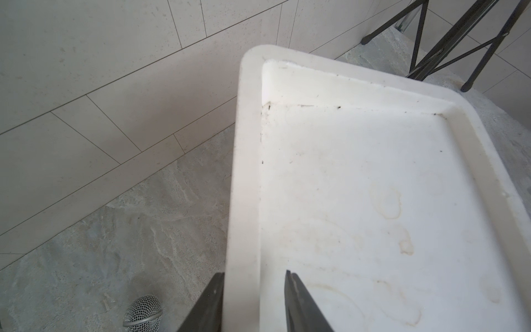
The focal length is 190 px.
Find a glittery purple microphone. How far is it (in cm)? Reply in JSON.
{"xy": [143, 313], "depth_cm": 25.5}
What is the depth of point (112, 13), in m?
0.18
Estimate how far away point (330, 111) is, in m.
0.15
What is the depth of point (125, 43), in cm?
20.1
